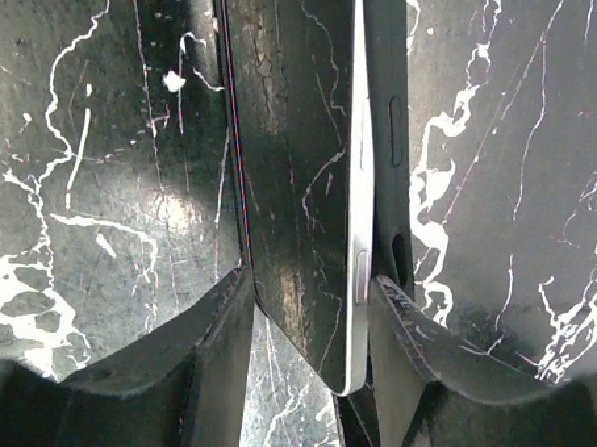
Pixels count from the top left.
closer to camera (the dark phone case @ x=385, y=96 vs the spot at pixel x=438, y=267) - the dark phone case @ x=385, y=96
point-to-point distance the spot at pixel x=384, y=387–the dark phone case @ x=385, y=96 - 2.6 inches
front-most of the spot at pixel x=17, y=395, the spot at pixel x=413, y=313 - the spot at pixel x=17, y=395
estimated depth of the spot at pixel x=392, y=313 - 4.3 inches
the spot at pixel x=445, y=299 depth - 10.6 inches
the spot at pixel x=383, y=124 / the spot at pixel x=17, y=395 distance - 3.9 inches
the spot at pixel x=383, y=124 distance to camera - 4.7 inches
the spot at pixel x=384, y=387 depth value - 4.6 inches
